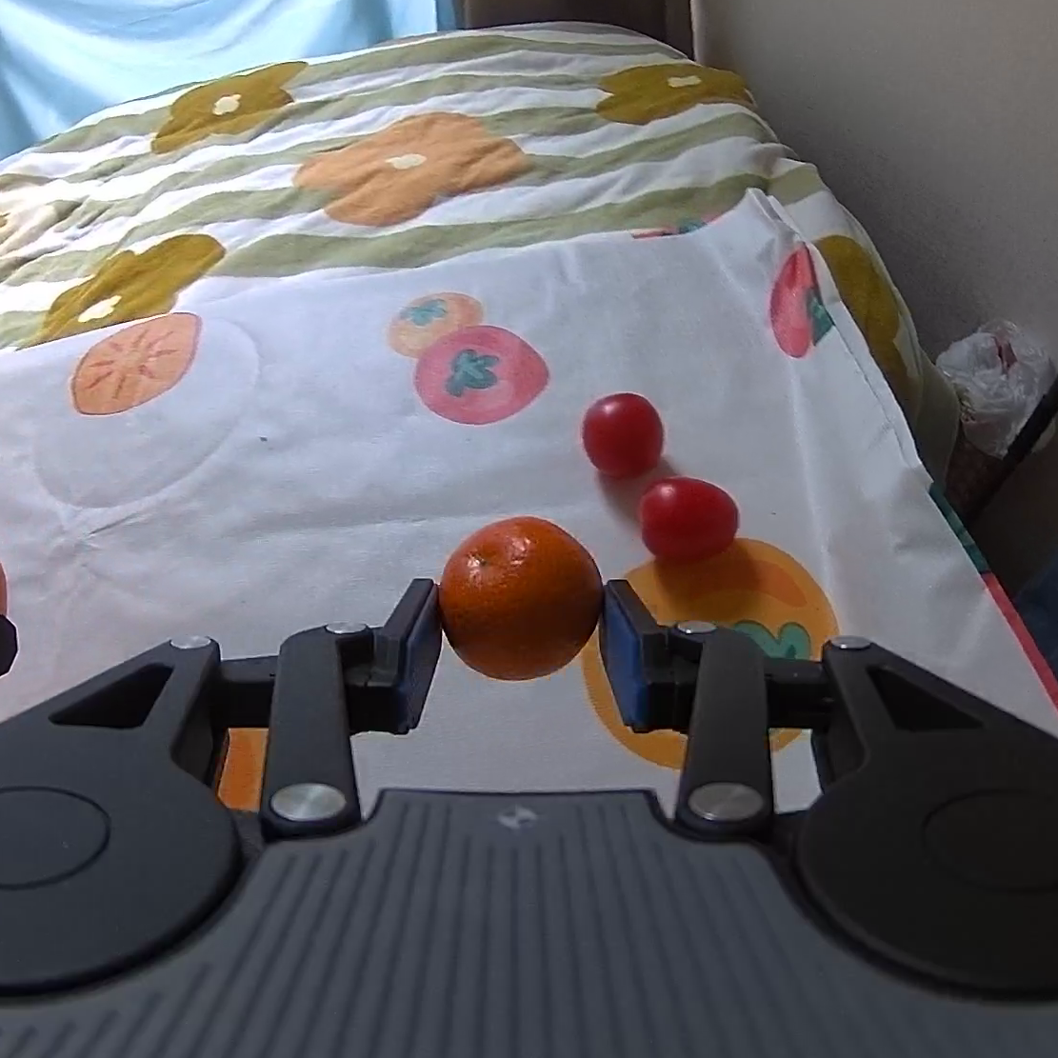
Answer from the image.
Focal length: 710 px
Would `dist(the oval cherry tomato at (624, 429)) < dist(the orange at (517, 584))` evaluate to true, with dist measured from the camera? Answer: No
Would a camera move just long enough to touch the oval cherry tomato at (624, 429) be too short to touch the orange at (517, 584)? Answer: No
